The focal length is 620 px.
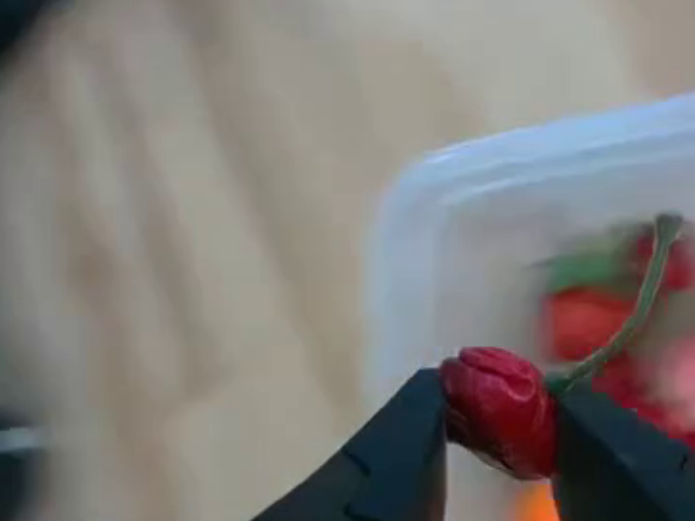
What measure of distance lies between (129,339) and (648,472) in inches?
13.24

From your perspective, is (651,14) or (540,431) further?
(651,14)

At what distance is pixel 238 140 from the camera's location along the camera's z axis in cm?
33.4

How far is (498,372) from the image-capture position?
9.8cm

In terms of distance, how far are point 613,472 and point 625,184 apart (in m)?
0.166

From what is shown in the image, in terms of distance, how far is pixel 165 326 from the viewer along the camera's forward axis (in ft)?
1.140

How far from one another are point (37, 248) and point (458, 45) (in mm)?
306

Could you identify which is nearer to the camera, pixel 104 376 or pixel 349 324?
pixel 349 324

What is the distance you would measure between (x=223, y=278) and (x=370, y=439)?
10.15 inches

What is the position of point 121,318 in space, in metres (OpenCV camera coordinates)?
(-0.124, 0.033, 0.371)

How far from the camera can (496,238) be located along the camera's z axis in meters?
0.237

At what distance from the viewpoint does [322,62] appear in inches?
12.09

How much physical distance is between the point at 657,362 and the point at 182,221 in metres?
0.253

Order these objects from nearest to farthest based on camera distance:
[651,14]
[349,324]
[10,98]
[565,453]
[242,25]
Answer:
[565,453], [651,14], [349,324], [242,25], [10,98]

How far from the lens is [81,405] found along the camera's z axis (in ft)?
1.253

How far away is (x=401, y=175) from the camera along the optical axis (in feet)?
0.890

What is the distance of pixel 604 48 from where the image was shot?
0.228 metres

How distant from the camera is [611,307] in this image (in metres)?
0.199

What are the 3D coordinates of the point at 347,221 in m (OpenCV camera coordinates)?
(0.001, -0.017, 0.283)

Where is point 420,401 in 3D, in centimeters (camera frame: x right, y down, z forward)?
(1.1, 2.1, 9.0)

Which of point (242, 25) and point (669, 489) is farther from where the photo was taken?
point (242, 25)

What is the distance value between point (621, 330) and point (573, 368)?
21 mm

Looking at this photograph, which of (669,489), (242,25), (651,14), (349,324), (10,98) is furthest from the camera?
(10,98)
